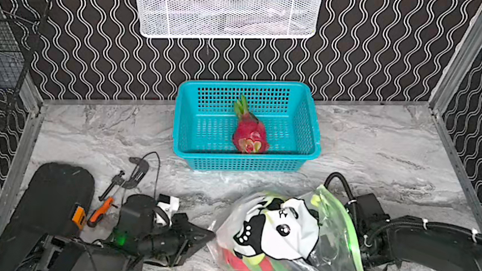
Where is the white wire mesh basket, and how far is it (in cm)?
(227, 3), 105.3 cm
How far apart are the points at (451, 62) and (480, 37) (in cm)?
10.4
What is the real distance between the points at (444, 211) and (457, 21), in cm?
48.0
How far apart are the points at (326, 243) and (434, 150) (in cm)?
53.8
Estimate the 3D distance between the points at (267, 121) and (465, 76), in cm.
54.9
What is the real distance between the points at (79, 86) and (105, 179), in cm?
33.0
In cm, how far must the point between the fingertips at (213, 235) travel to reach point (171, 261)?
10.8
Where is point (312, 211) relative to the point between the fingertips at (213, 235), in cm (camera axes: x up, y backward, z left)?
6.1, 6.8, -19.6
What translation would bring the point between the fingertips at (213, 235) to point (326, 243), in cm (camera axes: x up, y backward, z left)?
0.7, 11.3, -21.2
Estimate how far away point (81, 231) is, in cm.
96.9
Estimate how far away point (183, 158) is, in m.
1.071
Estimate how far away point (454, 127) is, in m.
1.200
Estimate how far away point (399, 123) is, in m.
1.198
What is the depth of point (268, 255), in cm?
78.7
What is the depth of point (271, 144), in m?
1.151
